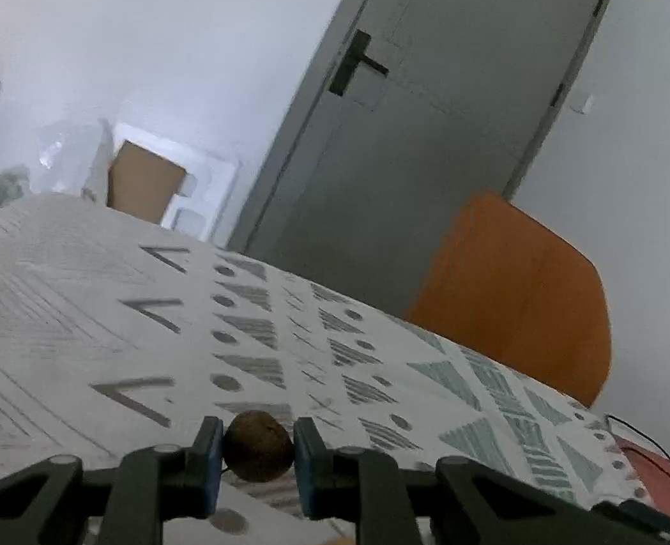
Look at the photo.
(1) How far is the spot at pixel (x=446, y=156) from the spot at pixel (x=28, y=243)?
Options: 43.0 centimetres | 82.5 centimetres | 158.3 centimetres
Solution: 158.3 centimetres
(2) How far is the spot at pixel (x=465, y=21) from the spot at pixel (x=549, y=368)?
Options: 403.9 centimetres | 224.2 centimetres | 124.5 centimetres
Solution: 124.5 centimetres
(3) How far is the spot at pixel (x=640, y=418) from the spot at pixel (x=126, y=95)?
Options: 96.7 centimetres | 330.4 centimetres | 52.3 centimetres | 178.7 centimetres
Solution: 178.7 centimetres
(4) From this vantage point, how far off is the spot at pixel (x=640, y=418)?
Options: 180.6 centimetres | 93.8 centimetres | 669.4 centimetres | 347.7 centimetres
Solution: 93.8 centimetres
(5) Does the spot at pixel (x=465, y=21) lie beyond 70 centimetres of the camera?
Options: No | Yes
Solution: Yes
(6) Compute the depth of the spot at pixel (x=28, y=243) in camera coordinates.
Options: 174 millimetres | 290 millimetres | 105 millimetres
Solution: 290 millimetres
